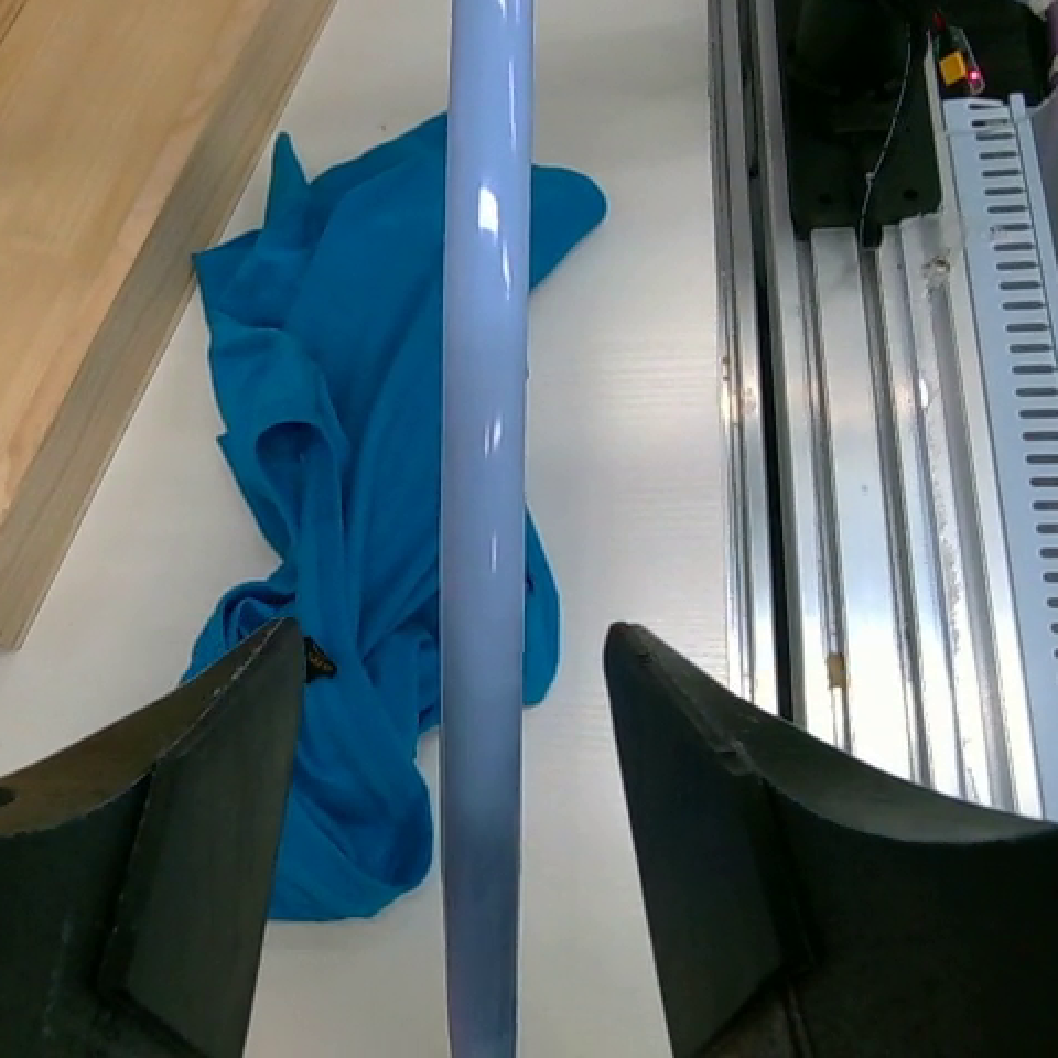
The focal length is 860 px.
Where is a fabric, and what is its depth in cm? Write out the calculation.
Location: (320, 298)
Opposite edges: (311, 918), (317, 179)
Size in the image = sqrt((317 - 311)**2 + (918 - 179)**2) = 739 px
Actual size ~ 36.8 cm
Depth = focal length * actual size / size in the image = 860 * 36.8 / 739 = 42.8 cm
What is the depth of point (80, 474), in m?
0.445
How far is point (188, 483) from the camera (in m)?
0.451
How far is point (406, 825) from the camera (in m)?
0.366
